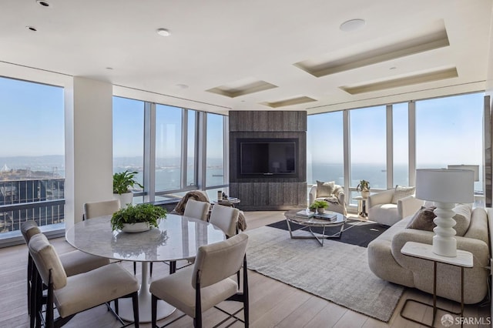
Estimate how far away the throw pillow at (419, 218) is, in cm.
286.1
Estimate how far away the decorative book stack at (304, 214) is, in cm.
437.9
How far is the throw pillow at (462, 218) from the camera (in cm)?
268.4
